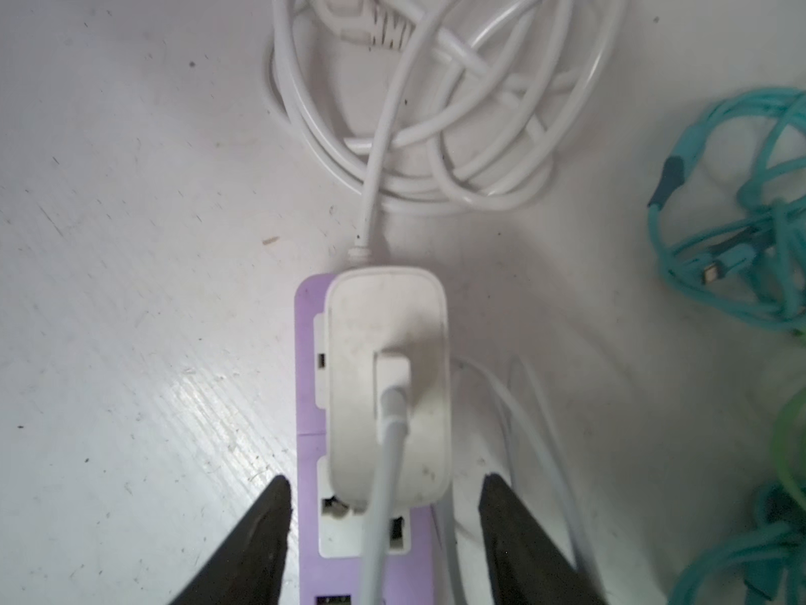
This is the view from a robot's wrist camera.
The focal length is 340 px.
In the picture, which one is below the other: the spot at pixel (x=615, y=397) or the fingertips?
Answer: The fingertips.
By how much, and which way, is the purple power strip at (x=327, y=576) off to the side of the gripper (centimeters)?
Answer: Left 2.1 cm.
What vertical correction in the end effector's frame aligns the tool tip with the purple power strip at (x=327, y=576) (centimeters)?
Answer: Down 5.3 cm.
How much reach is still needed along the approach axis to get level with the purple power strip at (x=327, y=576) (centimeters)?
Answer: 0.6 cm.
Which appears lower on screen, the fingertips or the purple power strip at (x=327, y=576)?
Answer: The purple power strip at (x=327, y=576).
